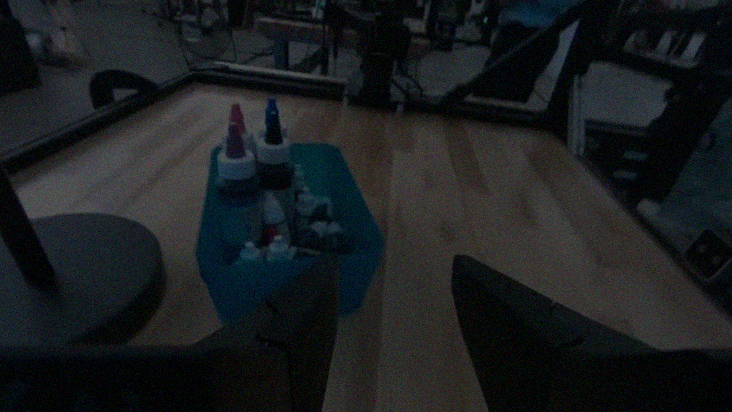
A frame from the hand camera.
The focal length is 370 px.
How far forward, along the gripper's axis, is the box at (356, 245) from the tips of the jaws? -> Along the tool axis, the box at (356, 245) sits beyond the tool tip by 190 mm.
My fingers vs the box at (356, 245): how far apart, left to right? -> The left/right displacement of the box at (356, 245) relative to the tool tip is 21 mm left.
